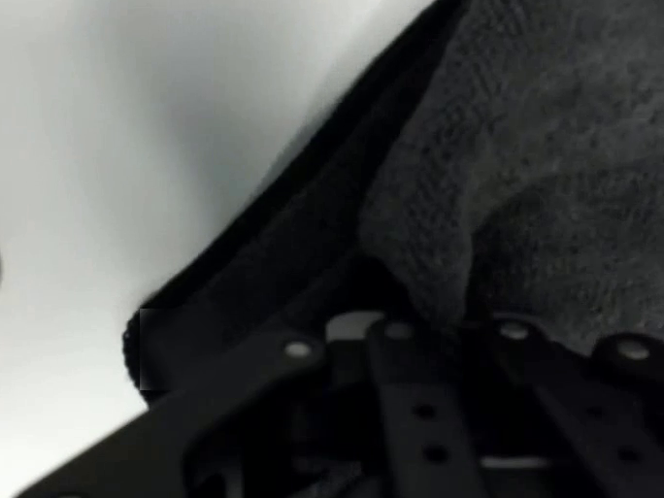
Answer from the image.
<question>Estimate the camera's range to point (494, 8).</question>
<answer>14.3 cm</answer>
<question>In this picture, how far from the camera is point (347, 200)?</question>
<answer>16.7 cm</answer>
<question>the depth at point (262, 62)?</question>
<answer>17.0 cm</answer>
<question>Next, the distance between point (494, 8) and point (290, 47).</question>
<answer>5.0 cm</answer>
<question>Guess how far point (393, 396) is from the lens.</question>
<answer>10.2 cm</answer>
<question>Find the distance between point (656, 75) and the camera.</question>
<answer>15.3 cm</answer>
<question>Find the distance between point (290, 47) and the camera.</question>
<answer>16.9 cm</answer>
